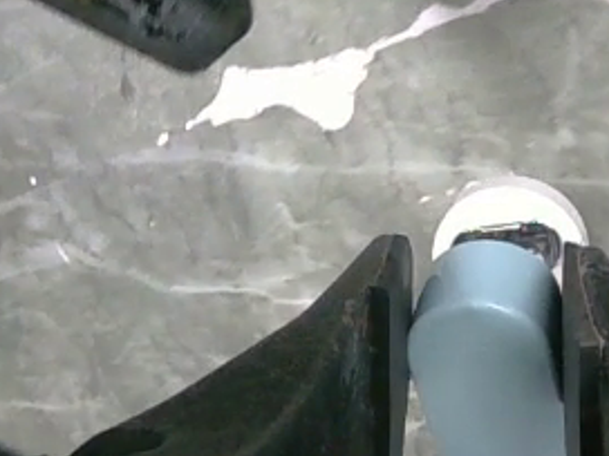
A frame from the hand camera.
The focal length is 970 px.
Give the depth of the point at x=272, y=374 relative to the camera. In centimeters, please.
Depth: 9.8 centimeters.
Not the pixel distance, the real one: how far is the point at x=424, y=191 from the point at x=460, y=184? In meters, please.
My estimate is 0.008 meters.
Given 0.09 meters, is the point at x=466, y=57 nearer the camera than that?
nope
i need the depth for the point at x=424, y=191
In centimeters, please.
Roughly 20.8 centimeters.
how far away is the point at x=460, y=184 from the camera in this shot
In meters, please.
Close to 0.207 meters.
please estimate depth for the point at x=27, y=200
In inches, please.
About 9.0 inches.
